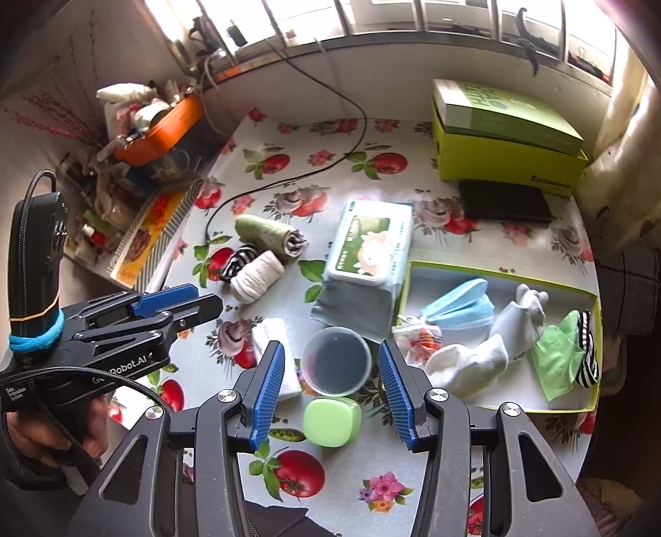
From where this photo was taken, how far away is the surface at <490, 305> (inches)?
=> 9.9
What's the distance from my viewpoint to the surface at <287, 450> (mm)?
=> 260
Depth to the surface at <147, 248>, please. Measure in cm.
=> 52.6
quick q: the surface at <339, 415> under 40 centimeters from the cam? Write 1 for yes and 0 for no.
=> 1
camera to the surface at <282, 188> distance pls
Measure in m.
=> 0.460
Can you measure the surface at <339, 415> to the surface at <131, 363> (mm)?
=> 182
